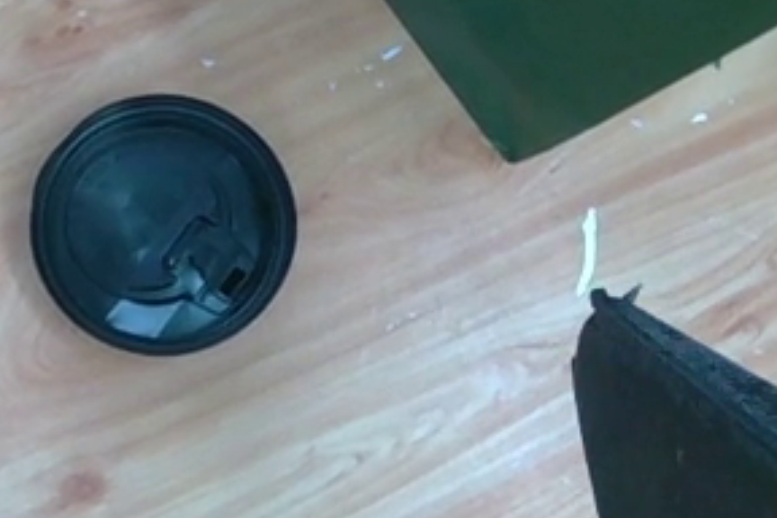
the black lid at pixel <160, 203> grip opening: 0.091 metres
